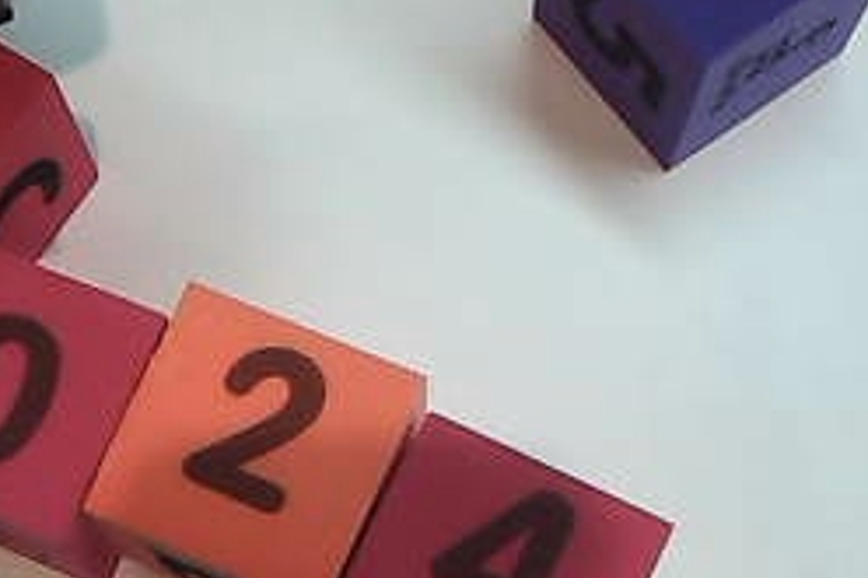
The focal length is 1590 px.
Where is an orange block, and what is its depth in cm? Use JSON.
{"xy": [260, 436], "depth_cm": 30.2}
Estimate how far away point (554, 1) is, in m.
0.361
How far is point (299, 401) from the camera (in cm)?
30.3
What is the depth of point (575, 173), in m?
0.365
